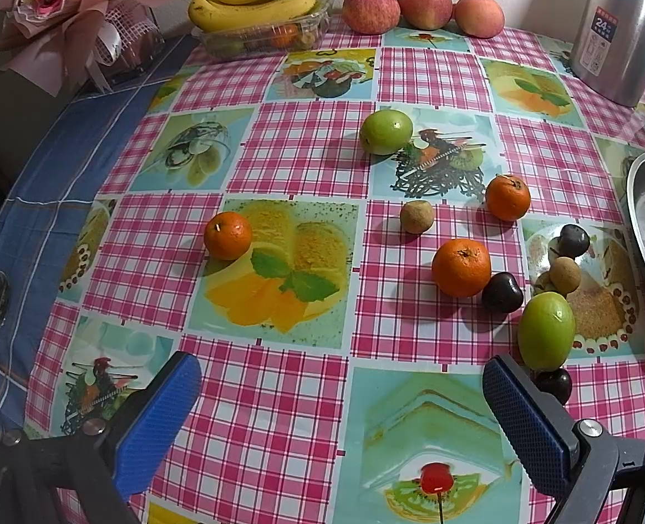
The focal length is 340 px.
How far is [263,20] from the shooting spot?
0.34 metres

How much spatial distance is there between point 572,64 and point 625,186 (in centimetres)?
22.7

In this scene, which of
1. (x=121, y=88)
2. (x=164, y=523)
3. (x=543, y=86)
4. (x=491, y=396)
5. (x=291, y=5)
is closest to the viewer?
(x=491, y=396)

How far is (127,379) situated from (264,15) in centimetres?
42.4

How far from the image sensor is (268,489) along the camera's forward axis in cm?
17.2

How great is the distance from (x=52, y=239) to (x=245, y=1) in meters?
0.39

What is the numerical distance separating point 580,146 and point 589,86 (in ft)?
0.52

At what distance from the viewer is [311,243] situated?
10.03 inches

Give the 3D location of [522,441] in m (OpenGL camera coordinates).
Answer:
(0.054, -0.050, -0.072)

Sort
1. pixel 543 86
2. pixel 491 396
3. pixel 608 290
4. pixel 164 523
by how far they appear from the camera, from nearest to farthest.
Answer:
1. pixel 491 396
2. pixel 164 523
3. pixel 608 290
4. pixel 543 86

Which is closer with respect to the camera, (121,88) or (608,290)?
(608,290)

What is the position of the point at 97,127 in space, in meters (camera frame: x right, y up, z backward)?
(-0.331, 0.193, -0.390)

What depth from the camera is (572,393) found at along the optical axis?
0.572 ft

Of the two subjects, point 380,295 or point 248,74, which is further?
point 248,74

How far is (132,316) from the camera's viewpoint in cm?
24.6

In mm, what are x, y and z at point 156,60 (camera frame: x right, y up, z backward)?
(-287, 338, -456)

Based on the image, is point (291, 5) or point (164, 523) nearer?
point (164, 523)

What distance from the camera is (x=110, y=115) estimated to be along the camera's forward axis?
39.7 centimetres

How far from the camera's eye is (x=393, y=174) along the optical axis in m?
0.28

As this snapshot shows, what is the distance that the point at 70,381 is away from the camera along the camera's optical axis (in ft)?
0.72

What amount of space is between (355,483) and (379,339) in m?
0.09

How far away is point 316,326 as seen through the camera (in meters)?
0.23

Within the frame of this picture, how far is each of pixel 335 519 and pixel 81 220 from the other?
1.199 feet
